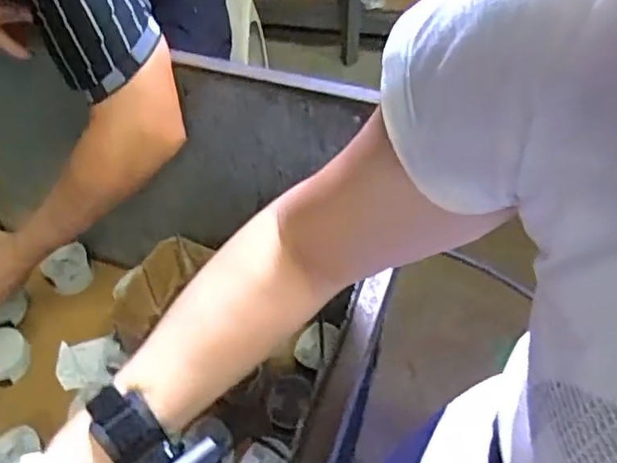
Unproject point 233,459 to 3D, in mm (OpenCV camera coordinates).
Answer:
(-101, 303, 835)

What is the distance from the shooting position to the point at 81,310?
100.4cm

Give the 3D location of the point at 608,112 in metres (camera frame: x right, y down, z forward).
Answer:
(0.087, -0.035, 0.189)

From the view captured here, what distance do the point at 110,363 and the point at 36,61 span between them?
436 mm

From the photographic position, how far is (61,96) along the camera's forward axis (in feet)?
2.528

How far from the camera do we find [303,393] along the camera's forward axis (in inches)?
35.30

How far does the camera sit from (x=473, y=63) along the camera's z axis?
0.217 meters

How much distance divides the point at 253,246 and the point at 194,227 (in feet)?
1.649

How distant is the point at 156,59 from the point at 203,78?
0.058 metres

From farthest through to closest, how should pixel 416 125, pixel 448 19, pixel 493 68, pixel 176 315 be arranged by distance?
pixel 176 315 > pixel 416 125 > pixel 448 19 > pixel 493 68

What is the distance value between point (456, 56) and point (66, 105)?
0.671 m

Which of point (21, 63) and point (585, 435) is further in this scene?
point (21, 63)

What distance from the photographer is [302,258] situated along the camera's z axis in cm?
41.0

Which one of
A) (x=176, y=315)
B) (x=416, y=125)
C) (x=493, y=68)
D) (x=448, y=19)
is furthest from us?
(x=176, y=315)

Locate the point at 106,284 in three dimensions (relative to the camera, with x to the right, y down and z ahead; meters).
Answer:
(-0.334, 0.087, 1.022)

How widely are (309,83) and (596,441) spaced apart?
1.612 ft

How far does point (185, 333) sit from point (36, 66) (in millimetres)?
504

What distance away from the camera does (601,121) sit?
0.627 ft

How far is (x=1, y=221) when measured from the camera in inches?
42.04

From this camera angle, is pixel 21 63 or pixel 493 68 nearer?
pixel 493 68

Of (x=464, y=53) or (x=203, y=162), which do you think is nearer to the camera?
(x=464, y=53)

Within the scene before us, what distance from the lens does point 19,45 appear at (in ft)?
2.369

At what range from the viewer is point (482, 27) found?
0.214m
